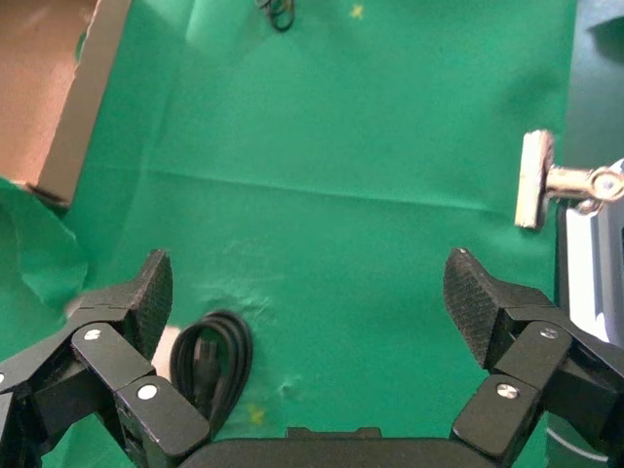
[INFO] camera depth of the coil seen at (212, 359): 32.2 cm
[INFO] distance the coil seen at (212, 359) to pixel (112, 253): 13.1 cm
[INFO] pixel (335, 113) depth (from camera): 36.2 cm
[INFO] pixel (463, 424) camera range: 7.7 cm
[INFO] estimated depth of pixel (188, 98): 38.4 cm
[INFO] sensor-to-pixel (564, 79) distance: 34.5 cm
